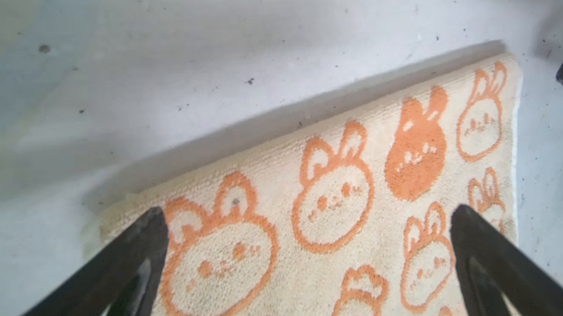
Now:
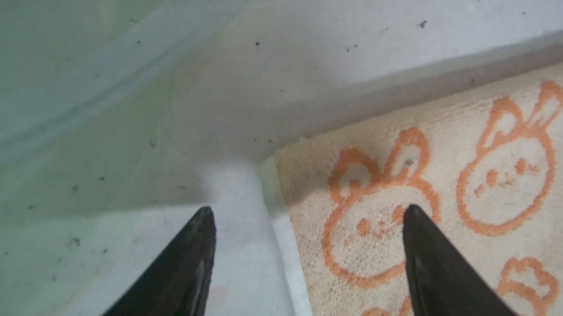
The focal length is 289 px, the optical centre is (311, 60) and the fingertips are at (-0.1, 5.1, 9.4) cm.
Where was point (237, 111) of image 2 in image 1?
[60, 178]
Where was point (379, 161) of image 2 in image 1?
[206, 205]
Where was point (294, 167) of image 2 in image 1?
[122, 223]
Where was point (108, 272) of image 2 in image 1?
out of view
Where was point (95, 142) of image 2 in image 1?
out of view
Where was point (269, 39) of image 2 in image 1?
[94, 106]
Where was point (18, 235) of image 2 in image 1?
out of view
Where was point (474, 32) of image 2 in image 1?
[297, 84]
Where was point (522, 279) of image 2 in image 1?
[359, 286]
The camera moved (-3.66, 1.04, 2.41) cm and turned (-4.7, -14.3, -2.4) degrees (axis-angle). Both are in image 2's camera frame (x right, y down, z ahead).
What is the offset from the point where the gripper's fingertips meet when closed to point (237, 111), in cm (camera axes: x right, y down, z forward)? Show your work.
Same point in image 1: (60, 178)
Lens distortion: small
Corrected for the turn = (60, 178) rotated by (4.7, 14.3, 2.4) degrees = (167, 128)
Shift in x = 167 − 237 = -70 px
Pixels from centre = 167 − 311 = -144 px
Depth = (focal length × move right − pixels from centre × move ahead) ÷ shift = (289 × (-3.66) − (-144) × 2.41) ÷ (-70) = (-1057.74 − (-347.04)) ÷ (-70) = -710.7 ÷ (-70) = 10.2 cm
Right of the camera = (x − centre x) × depth ÷ focal length = (237 − 311) × 10.2 ÷ 289 = -2.6 cm
Down from the camera = (y − centre y) × depth ÷ focal length = (111 − 60) × 10.2 ÷ 289 = 1.8 cm
Offset = (right, down, depth) − fingertips = (-2.6, 1.8, 10.2) − (-0.1, 5.1, 9.4) = (-2.5, -3.3, 0.8) cm
Between the fingers? no
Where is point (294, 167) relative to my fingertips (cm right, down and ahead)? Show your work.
Same point in image 1: (122, 223)
Lens distortion: small
Corrected for the turn = (122, 223) rotated by (4.7, 14.3, 2.4) degrees = (212, 171)
Shift in x = 212 − 294 = -82 px
Pixels from centre = 212 − 311 = -99 px
Depth = (focal length × move right − pixels from centre × move ahead) ÷ shift = (289 × (-3.66) − (-99) × 2.41) ÷ (-82) = (-1057.74 − (-238.59)) ÷ (-82) = -819.15 ÷ (-82) = 10.0 cm
Right of the camera ≈ -0.6 cm
Down from the camera ≈ 3.5 cm
Offset = (right, down, depth) − fingertips = (-0.6, 3.5, 10.0) − (-0.1, 5.1, 9.4) = (-0.5, -1.6, 0.6) cm
Between the fingers? maybe
